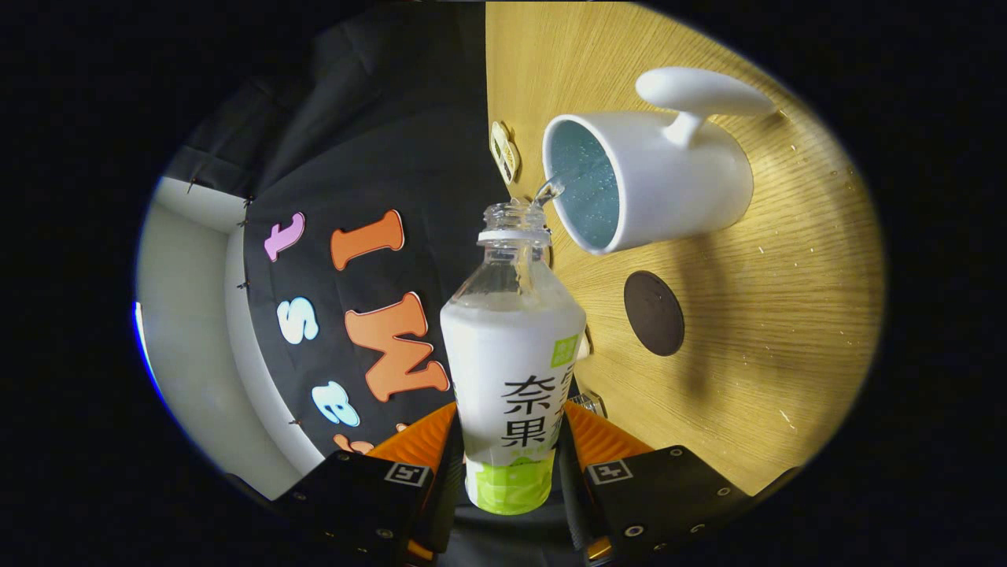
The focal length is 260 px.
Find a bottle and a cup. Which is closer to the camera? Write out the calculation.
Bottle: pixel (513, 370), depth ≈ 8.6 cm
Cup: pixel (653, 177), depth ≈ 6.4 cm
Comparison: 6.4 < 8.6
Closer: cup
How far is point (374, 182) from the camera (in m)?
0.771
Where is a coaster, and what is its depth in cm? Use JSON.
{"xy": [653, 312], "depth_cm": 22.2}
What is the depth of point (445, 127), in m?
0.778
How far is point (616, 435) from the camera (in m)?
0.092
